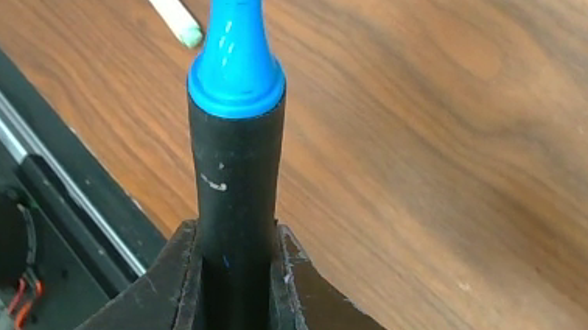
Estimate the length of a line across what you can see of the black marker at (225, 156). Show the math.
Real size ≈ 1.5 cm
Endpoints: (193, 156), (280, 156)
Size in pixels = 280 − 193 = 87 px
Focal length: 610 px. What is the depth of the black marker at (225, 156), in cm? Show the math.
Depth = focal length × real size / size in pixels = 610 × 1.5 / 87 = 10.5 cm
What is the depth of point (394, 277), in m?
0.278
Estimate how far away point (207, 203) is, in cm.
10.8
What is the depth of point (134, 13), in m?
0.358
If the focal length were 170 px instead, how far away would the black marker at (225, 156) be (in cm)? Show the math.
Depth = focal length × real size / size in pixels = 170 × 1.5 / 87 = 2.9 cm
